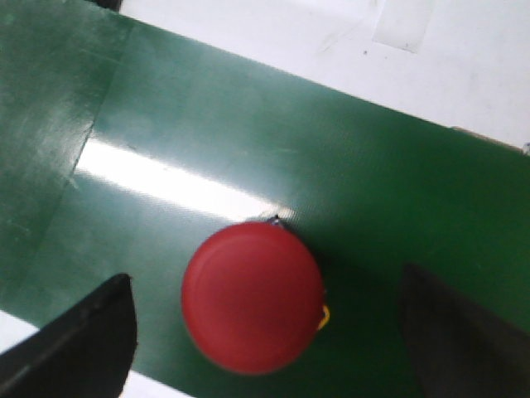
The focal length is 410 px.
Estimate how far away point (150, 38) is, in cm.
20.1
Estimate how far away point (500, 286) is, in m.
0.18
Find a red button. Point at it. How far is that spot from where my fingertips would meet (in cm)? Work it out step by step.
Where the fingertips would meet: pixel (273, 301), depth ≈ 11.7 cm
Red button: pixel (252, 288), depth ≈ 12.2 cm
Forward = object depth - fingertip depth = 12.2 - 11.7 = 0.5 cm
Right of the fingertips ≈ -0.6 cm
Down from the fingertips ≈ -0.3 cm
Total distance = √(forward² + right² + down²) = √(0.5² + (-0.6)² + (-0.3)²) = 0.8 cm
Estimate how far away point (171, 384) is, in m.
0.18
